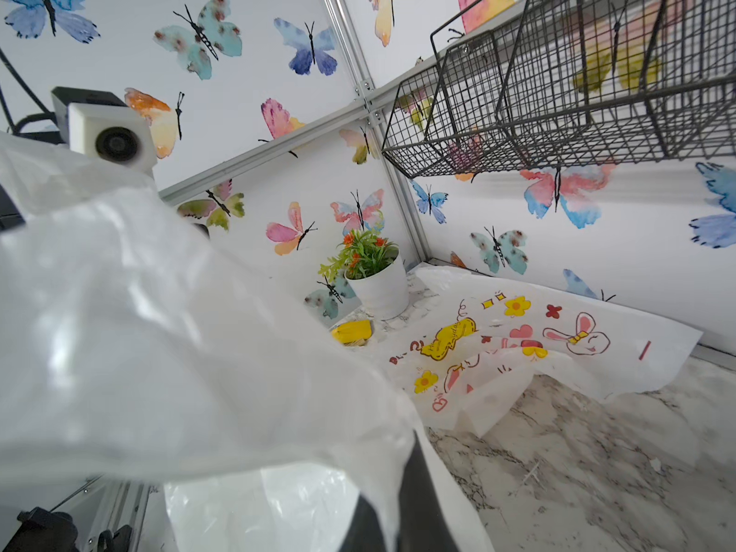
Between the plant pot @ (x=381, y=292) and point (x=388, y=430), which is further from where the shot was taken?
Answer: the plant pot @ (x=381, y=292)
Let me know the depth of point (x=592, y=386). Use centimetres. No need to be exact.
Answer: roughly 32 centimetres
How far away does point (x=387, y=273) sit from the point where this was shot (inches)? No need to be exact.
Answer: roughly 24 inches
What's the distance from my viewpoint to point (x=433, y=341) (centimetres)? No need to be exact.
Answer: roughly 46 centimetres
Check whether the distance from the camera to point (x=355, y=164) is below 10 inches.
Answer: no
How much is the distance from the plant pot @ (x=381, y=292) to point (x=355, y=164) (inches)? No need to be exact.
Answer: roughly 13 inches
